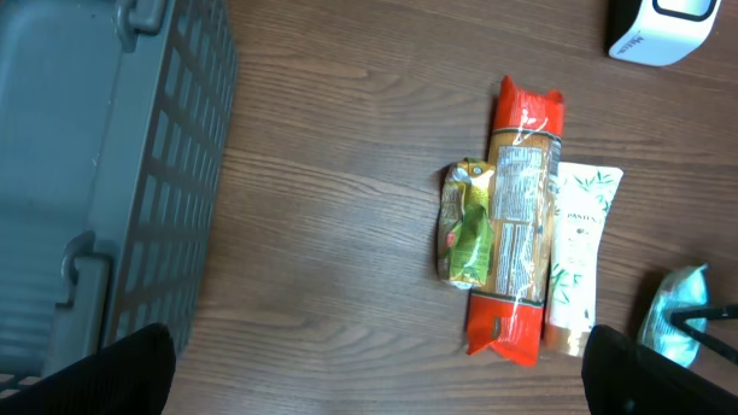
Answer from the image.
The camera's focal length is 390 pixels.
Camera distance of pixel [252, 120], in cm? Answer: Estimated at 43.5 cm.
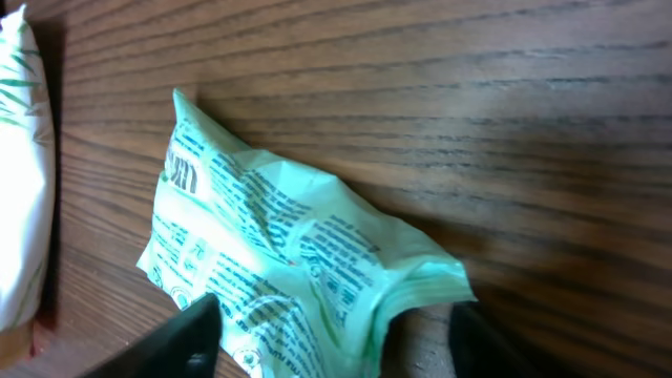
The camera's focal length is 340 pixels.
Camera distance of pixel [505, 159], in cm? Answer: Estimated at 9.1 cm.
